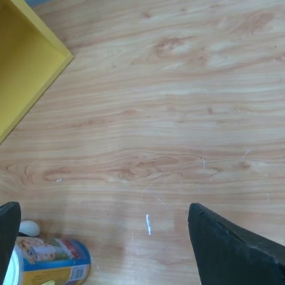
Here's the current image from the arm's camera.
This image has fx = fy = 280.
Input: In a straight line, how far is the blue-and-yellow can at x=48, y=263 from the fingertips (cm)? Reply in plain English.
Output: I estimate 17.8 centimetres.
